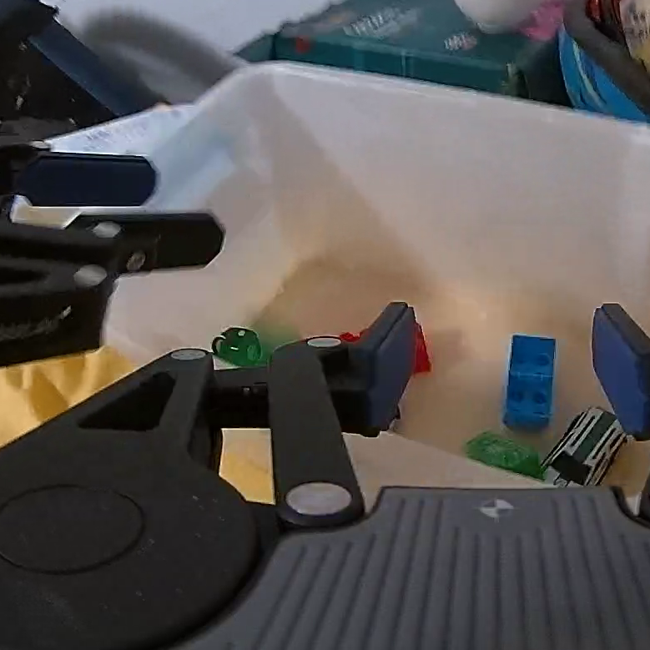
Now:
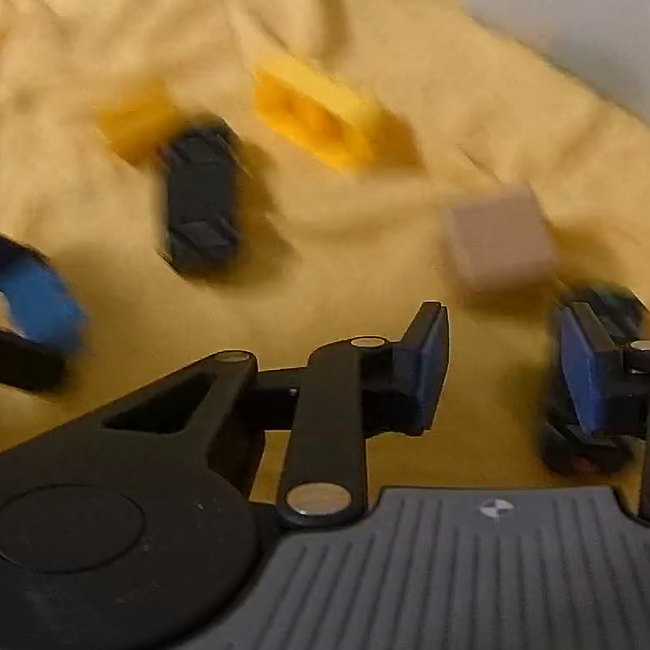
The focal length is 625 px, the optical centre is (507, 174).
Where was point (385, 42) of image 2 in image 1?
hidden
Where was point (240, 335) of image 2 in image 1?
out of view
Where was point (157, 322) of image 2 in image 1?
out of view
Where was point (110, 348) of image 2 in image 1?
out of view
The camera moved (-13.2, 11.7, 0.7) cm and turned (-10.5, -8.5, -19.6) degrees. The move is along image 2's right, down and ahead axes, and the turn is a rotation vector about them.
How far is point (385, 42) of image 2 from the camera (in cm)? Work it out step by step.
In image 1: hidden, so can't triangulate
Depth ~ 30.1 cm
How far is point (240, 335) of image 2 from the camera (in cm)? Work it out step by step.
In image 1: out of view, so can't triangulate
Depth ~ 18.1 cm
